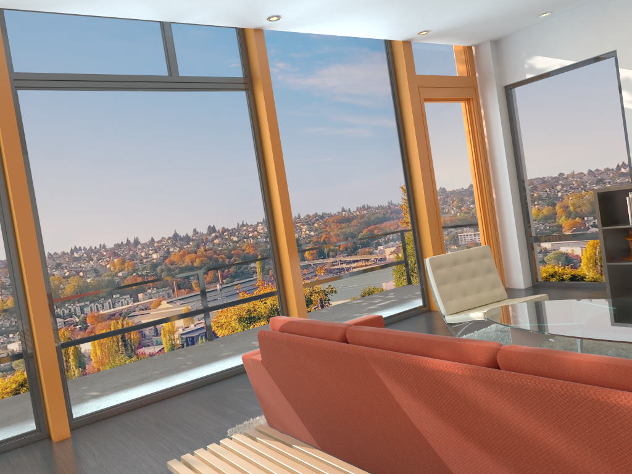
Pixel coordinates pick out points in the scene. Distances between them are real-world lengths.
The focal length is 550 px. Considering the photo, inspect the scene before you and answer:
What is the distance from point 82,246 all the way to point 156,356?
110 cm

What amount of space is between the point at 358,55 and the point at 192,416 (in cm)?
417

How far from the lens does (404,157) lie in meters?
6.41

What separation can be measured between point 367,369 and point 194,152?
3319 millimetres

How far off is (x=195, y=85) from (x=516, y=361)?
4.07m

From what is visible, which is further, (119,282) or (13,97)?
(119,282)

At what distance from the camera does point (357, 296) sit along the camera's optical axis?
5911mm

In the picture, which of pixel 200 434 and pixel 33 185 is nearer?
pixel 200 434

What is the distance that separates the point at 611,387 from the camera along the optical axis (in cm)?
142

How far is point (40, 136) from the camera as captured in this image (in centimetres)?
420

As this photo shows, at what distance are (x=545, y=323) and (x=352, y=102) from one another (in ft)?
11.4

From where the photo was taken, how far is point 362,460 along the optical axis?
2.41 meters

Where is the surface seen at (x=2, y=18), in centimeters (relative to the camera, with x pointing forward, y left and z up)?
(407, 233, 159)

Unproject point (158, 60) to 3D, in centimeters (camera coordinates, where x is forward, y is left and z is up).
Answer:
(478, 137, 150)

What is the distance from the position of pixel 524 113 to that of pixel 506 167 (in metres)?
0.70

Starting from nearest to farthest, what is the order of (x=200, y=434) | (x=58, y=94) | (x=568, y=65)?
(x=200, y=434) < (x=58, y=94) < (x=568, y=65)

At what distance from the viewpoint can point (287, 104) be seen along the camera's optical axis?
5535 mm

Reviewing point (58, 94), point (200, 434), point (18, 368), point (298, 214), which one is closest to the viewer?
point (200, 434)

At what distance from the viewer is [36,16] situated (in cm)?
423

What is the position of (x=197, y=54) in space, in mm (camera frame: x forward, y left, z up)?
(4992, 1084, 1620)

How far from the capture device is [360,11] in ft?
16.8

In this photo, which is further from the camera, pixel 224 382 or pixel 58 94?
pixel 224 382

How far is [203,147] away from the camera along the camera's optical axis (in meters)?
4.97
